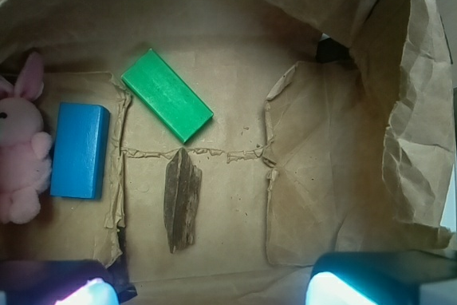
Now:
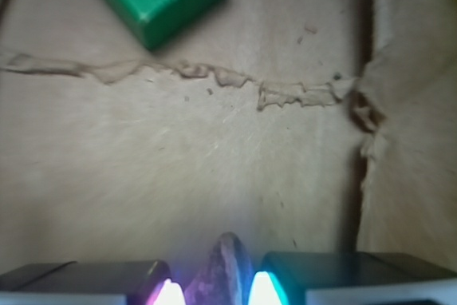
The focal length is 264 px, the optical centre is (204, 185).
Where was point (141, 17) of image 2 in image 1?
[183, 140]
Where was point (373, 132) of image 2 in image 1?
[273, 168]
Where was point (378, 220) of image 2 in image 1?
[278, 201]
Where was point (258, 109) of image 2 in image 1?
[227, 163]
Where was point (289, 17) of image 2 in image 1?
[237, 124]
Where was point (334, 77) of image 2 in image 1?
[256, 146]
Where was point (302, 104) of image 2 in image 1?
[244, 159]
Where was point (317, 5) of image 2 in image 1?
[248, 117]
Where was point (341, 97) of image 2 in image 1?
[259, 155]
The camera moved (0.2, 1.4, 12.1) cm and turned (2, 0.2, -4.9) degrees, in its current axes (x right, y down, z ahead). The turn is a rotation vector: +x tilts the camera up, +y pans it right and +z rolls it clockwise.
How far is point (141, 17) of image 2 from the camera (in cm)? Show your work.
In image 1: (183, 140)
Lens distortion: too large to triangulate
Depth ≈ 5.9 cm
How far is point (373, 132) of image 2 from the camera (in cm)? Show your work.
In image 1: (273, 168)
Lens distortion: too large to triangulate
Depth ≈ 7.4 cm
